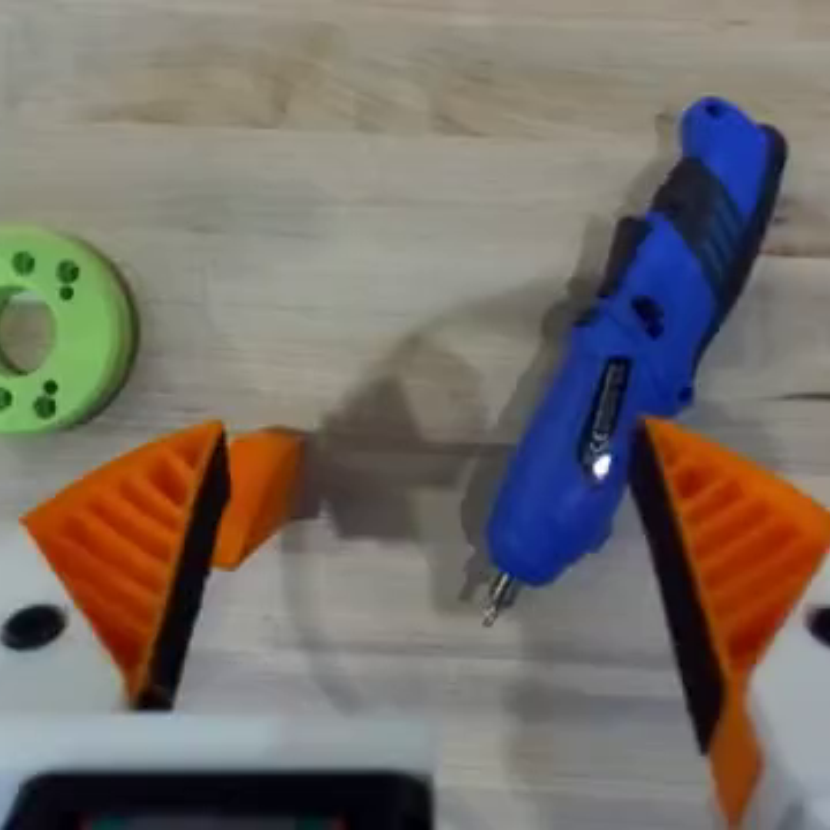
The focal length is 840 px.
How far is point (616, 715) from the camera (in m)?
0.36
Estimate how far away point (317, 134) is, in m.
0.36
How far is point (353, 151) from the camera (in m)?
0.36
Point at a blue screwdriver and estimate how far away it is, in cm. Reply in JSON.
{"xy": [685, 250], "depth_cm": 32.2}
